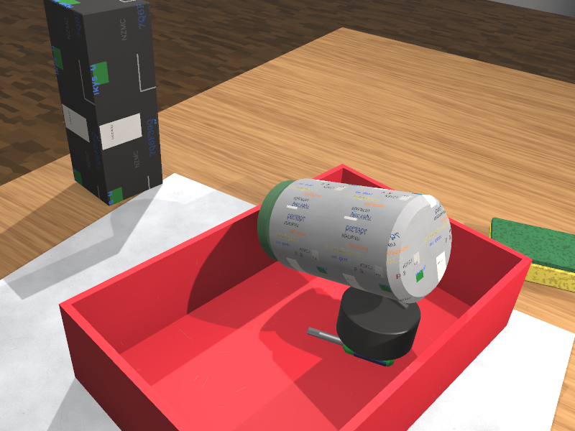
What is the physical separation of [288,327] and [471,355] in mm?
149

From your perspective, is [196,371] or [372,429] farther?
[196,371]

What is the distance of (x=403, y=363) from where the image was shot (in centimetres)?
45.9

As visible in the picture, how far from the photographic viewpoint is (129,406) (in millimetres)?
363

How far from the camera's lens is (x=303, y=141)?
77.2cm

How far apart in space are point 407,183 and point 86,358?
1.445 ft

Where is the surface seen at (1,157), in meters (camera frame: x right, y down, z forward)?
(-1.016, -0.206, 2.043)

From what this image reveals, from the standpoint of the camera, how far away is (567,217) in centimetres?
65.9

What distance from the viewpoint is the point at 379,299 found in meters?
0.46

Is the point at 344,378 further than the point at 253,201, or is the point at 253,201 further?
the point at 253,201

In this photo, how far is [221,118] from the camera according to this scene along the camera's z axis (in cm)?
81.4

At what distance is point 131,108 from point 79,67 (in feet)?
0.21

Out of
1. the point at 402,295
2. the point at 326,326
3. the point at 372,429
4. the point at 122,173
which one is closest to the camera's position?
the point at 372,429

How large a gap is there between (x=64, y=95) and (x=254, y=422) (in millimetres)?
384

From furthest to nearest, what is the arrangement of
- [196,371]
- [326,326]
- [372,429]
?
[326,326], [196,371], [372,429]

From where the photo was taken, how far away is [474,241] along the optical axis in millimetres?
489

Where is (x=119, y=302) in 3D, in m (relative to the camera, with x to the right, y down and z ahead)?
(-0.123, 0.064, 0.422)

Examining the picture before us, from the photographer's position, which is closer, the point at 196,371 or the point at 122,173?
the point at 196,371

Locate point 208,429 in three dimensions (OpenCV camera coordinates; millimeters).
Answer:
(-55, 149, 398)

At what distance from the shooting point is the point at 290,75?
3.171 ft

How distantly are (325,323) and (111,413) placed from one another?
0.18 m

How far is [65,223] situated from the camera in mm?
590

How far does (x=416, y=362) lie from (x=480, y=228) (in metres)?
0.30
